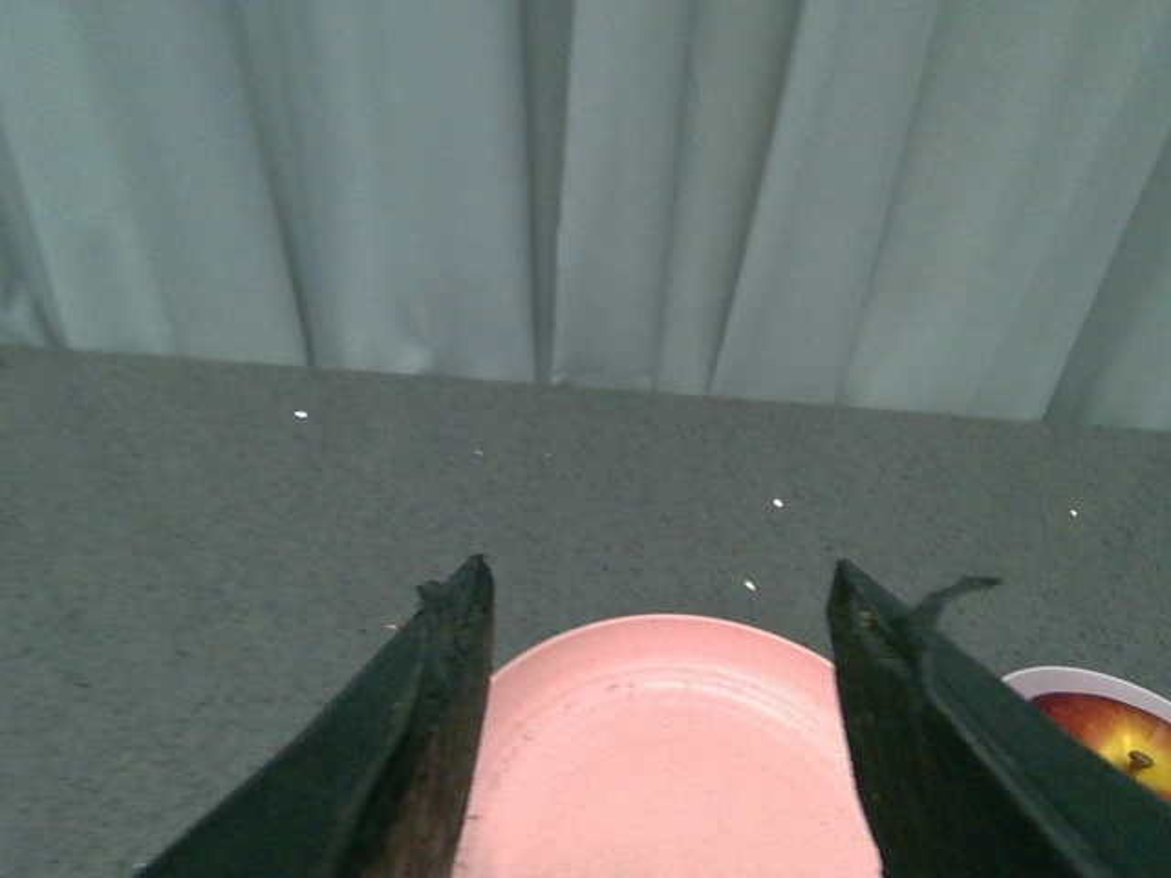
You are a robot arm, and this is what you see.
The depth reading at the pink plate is 12.9 inches.
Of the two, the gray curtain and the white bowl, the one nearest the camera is the white bowl.
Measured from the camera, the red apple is 11.2 inches away.
